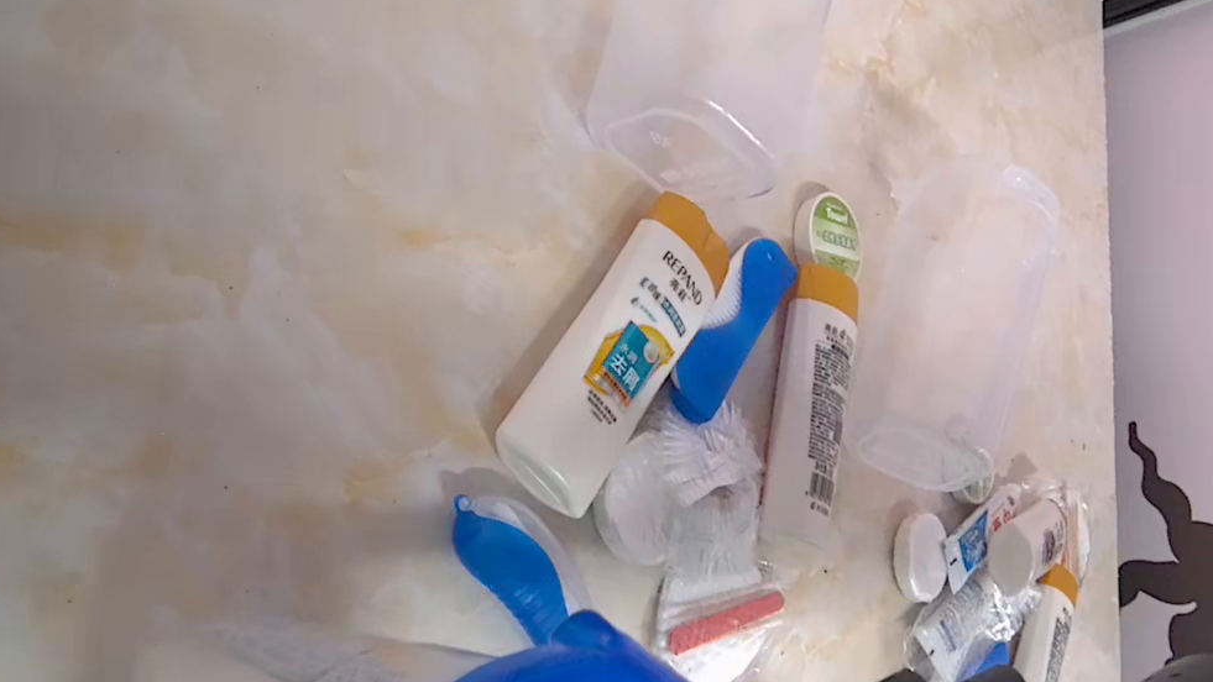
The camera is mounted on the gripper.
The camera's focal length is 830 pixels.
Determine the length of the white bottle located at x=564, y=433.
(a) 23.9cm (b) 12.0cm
b
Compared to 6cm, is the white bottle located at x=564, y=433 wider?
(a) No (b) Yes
a
